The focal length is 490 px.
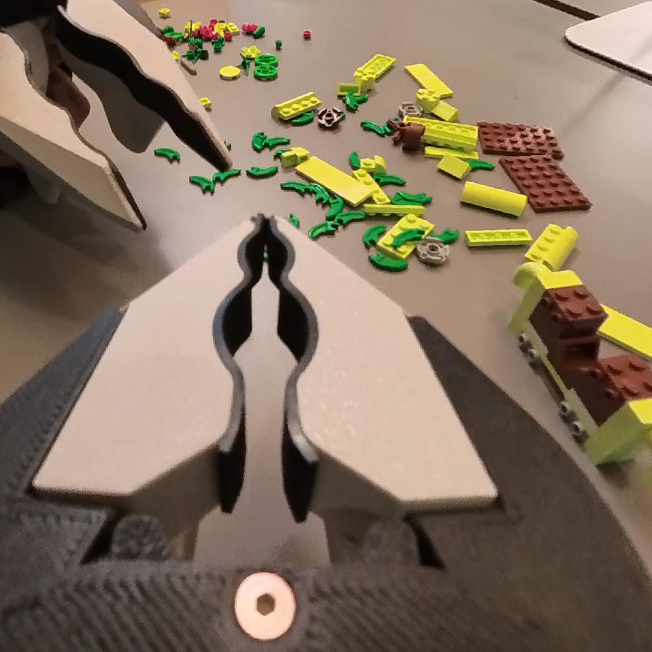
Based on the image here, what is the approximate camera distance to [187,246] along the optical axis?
24.4 centimetres

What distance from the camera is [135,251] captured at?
0.237 metres

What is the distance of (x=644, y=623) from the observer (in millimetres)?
61

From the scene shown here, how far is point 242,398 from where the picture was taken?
0.259ft

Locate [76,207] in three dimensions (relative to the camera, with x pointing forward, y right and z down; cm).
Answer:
(25.3, -14.0, -6.8)

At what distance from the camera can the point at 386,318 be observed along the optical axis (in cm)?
9.7

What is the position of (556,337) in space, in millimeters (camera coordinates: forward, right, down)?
(204, 86, 1)

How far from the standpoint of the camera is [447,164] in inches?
11.58

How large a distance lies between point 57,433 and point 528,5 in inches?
22.63

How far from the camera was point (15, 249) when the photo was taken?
0.232 m

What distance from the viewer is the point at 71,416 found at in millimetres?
72

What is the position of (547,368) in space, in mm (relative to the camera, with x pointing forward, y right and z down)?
(215, 87, 14)

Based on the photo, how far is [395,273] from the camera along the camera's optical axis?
24.6cm
